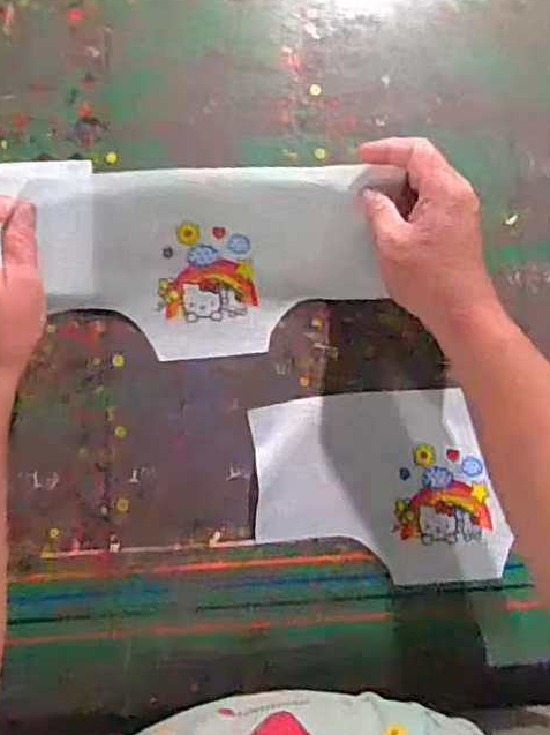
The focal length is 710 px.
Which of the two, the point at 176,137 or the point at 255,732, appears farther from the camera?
the point at 176,137

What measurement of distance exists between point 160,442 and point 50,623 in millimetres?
158

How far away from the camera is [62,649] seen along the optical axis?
522mm

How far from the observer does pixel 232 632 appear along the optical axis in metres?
0.552

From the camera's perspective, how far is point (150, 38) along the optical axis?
0.614 m

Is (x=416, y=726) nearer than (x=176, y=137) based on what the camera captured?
Yes

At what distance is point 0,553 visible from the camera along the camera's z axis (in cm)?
48.7

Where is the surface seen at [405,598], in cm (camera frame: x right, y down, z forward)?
(10.3, 18.2, 56.5)

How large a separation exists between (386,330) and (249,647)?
0.276m

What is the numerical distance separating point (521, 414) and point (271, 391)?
0.195m

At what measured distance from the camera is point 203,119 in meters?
0.606

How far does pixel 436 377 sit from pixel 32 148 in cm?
38.6

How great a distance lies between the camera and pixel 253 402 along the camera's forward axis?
57.2cm

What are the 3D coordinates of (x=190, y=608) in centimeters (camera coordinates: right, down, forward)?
(-6.5, 18.7, 54.9)

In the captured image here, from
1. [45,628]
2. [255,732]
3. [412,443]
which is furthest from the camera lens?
[412,443]

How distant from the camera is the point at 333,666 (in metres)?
0.552

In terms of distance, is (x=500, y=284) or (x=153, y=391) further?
(x=500, y=284)

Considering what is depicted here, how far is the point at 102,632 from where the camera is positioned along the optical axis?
1.745 feet

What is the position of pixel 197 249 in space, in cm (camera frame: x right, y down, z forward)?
(-6.2, -9.4, 56.9)

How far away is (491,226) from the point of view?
0.622 meters

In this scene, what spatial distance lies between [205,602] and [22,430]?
0.195 meters

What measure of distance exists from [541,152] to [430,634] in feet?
1.364

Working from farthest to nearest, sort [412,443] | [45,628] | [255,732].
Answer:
1. [412,443]
2. [45,628]
3. [255,732]
